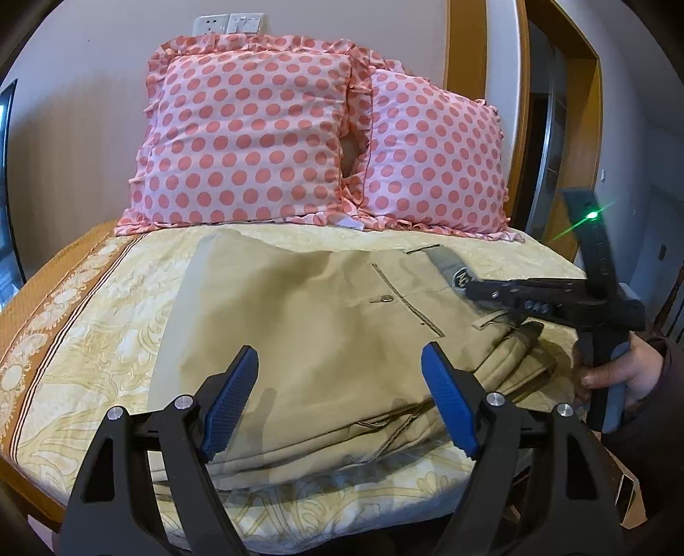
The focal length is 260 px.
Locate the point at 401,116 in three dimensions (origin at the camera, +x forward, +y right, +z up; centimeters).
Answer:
(47.4, 12.9, 34.7)

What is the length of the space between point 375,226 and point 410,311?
0.959ft

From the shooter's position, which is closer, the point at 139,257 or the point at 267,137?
the point at 139,257

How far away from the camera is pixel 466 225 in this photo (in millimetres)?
548

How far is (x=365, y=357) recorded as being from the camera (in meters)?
0.16

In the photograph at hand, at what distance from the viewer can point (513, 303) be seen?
0.18 meters

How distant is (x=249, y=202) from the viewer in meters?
0.44

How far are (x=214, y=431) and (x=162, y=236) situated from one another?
43.1 centimetres

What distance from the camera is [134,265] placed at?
0.28 meters

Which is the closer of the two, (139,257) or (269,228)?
(139,257)

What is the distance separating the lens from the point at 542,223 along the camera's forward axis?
133.6 centimetres

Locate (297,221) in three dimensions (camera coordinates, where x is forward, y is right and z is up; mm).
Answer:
(470, -78, 106)

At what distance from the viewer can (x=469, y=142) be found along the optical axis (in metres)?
0.49

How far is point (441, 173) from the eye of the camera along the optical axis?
1.621 feet

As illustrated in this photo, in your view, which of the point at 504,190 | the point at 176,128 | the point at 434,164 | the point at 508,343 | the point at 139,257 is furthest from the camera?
the point at 504,190

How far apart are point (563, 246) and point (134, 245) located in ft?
6.55

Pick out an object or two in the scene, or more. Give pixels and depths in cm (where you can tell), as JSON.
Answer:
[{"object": "pants", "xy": [308, 338], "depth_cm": 16.5}, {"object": "button", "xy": [387, 298], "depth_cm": 23.8}, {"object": "bed", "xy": [107, 308]}]
